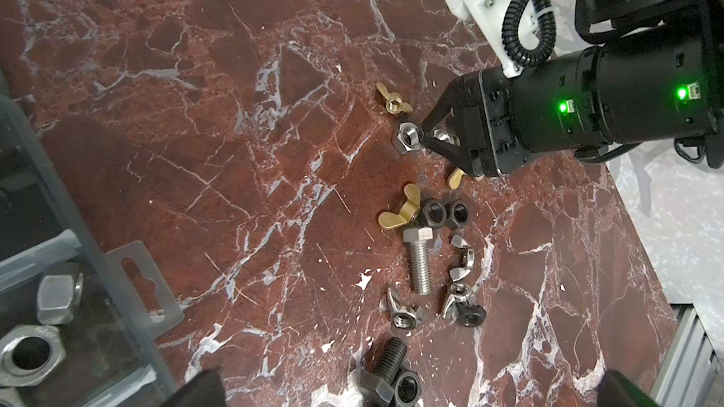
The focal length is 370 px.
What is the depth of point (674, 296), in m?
0.585
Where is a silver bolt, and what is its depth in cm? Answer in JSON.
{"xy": [414, 235], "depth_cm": 29.4}
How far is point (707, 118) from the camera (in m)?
0.174
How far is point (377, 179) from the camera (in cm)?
30.9
